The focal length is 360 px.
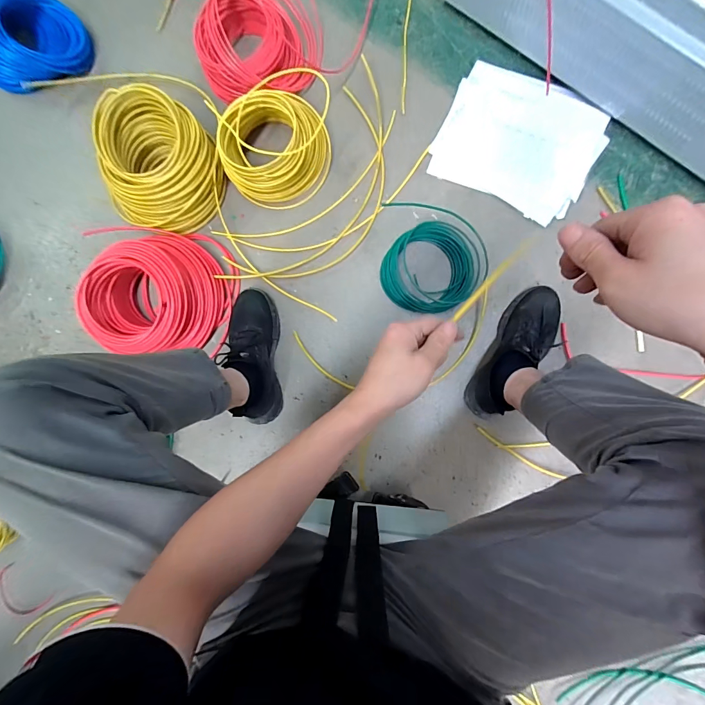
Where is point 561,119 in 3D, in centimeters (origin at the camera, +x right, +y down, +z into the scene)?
(41.5, -46.1, 72.5)

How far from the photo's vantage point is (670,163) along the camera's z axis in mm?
707

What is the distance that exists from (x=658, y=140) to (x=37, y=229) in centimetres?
131.7

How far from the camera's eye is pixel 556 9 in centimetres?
62.2

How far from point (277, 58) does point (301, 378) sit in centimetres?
67.7

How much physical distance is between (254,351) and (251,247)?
252mm

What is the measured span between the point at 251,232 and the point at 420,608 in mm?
756

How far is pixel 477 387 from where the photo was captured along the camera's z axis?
0.71 m

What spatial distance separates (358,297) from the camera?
776 millimetres

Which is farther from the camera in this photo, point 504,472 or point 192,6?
point 192,6

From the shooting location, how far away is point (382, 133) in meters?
0.77

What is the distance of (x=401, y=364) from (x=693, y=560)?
0.25m

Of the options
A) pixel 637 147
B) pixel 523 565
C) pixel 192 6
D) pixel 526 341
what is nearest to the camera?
pixel 523 565

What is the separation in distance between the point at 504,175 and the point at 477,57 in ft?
0.82

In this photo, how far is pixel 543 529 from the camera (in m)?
0.33

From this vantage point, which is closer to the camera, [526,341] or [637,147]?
[526,341]

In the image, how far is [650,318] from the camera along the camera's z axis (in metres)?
0.21

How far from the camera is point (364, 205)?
0.78 metres

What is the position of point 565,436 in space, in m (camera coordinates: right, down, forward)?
(0.258, 0.103, 0.430)

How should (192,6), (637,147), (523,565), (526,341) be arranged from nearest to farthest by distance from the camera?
(523,565), (526,341), (637,147), (192,6)

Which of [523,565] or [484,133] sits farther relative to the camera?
[484,133]

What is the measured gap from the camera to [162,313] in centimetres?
70.0

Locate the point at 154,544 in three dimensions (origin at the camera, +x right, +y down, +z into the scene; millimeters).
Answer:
(-189, 183, 337)
